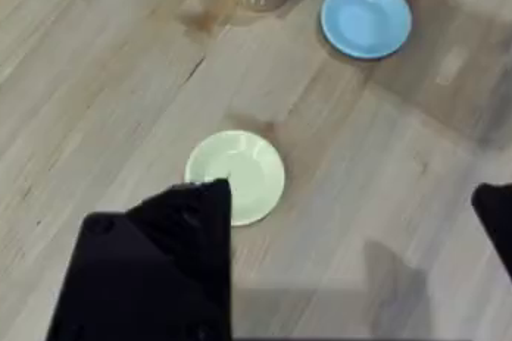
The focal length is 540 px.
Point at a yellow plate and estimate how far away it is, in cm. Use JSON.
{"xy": [234, 158], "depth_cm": 43.7}
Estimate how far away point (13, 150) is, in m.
0.45
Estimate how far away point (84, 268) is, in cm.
12.2
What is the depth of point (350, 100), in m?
0.46
